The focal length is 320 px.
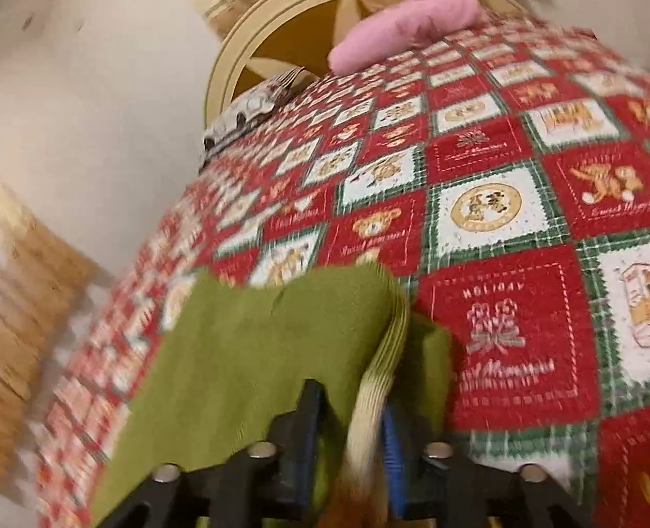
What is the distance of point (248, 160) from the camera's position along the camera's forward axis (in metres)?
0.793

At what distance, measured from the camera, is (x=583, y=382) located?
0.291 ft

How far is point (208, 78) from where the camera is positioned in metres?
1.528

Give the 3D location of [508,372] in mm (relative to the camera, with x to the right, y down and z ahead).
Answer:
(78, 44, 114)

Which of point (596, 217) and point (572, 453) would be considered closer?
point (572, 453)

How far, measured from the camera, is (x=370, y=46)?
82.5 centimetres

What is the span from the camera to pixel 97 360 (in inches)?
22.28

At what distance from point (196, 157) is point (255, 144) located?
125.4 cm

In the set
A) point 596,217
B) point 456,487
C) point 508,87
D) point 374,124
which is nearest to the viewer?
point 456,487

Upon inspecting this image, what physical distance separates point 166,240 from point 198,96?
1300mm

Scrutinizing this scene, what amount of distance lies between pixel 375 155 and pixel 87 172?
2.064 metres

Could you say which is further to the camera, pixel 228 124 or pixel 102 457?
pixel 228 124

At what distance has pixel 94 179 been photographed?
1.612m

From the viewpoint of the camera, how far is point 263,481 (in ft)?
0.210

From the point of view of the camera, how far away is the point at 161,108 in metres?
1.729

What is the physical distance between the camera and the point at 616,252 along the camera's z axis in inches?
4.39

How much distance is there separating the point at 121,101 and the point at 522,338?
2.554 metres

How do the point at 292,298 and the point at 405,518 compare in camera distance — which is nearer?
the point at 405,518

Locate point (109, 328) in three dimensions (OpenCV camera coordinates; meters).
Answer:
(-0.514, 0.132, 0.621)

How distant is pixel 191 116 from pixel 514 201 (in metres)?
2.045

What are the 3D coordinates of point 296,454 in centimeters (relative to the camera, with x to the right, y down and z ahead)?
(-0.8, 4.9, 7.2)

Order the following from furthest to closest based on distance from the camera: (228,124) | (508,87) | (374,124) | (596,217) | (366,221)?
1. (228,124)
2. (374,124)
3. (508,87)
4. (366,221)
5. (596,217)

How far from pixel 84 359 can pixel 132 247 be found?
1.283 metres
